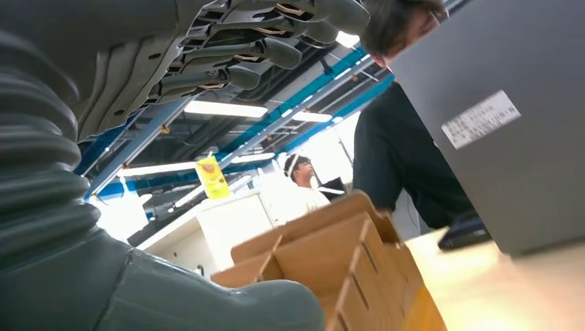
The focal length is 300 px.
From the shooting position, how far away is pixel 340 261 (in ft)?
0.65

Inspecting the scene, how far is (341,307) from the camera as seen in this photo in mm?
129

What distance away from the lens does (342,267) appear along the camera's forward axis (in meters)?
0.20
